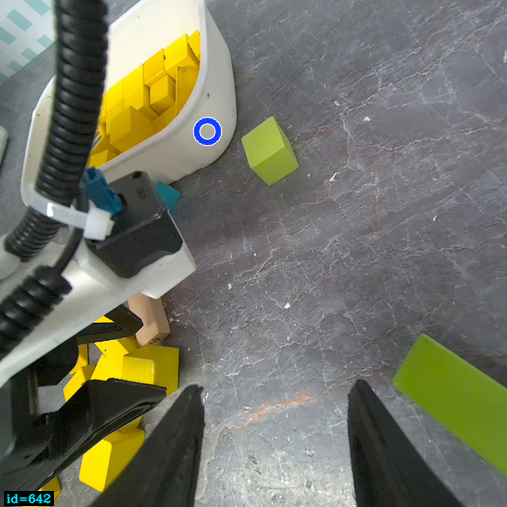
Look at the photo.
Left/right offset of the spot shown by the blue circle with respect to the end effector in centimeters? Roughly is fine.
I'd say 5 centimetres to the left.
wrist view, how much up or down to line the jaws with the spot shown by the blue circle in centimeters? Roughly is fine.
Just 6 centimetres up.
